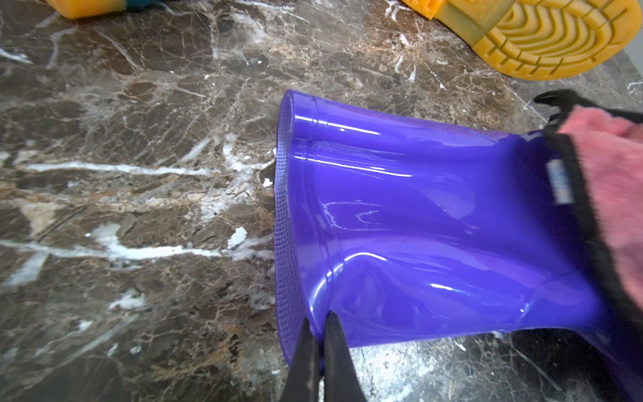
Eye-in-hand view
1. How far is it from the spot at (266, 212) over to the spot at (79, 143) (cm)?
10.3 cm
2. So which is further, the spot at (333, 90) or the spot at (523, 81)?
the spot at (523, 81)
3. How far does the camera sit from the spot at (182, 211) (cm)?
12.3 cm
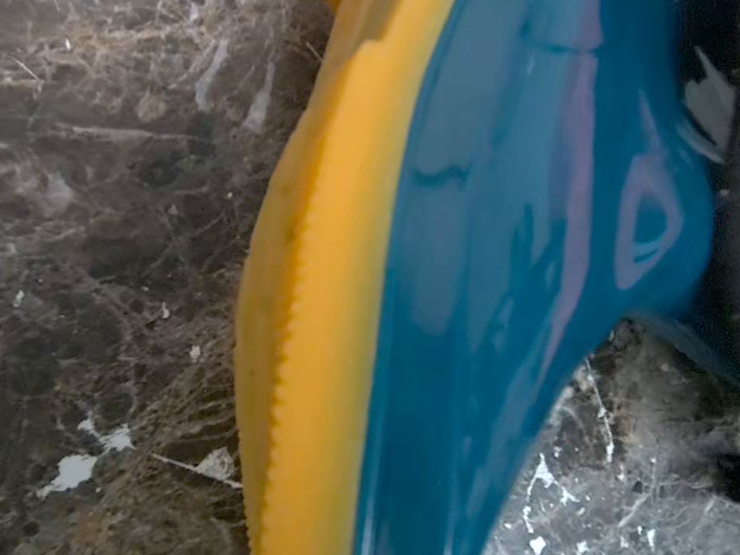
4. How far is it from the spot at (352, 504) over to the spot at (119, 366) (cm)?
9.5 cm
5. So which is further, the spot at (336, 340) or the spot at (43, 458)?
the spot at (43, 458)
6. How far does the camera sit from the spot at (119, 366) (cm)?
13.4 cm
